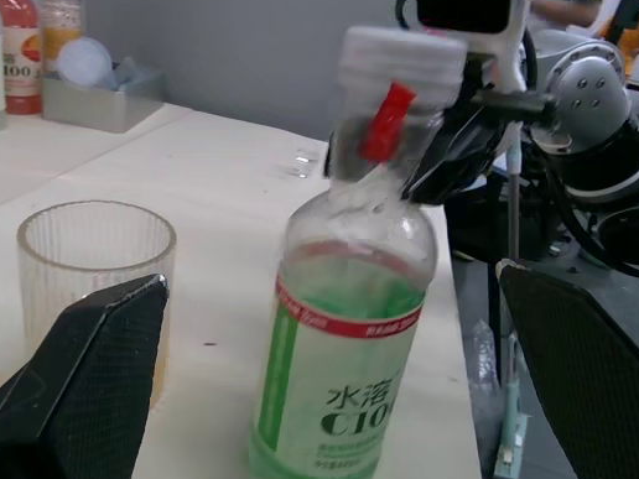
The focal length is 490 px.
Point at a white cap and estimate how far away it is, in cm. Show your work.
Pixel: (378, 56)
Endpoints: (341, 51), (463, 77)
Apparent size = √((463 − 341)² + (77 − 51)²) = 125 px
True size ≈ 3.9 cm
Depth = focal length × true size ÷ apparent size = 490 × 3.9 ÷ 125 = 15.3 cm
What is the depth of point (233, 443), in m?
0.243
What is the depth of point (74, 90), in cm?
59.0
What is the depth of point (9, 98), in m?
0.590
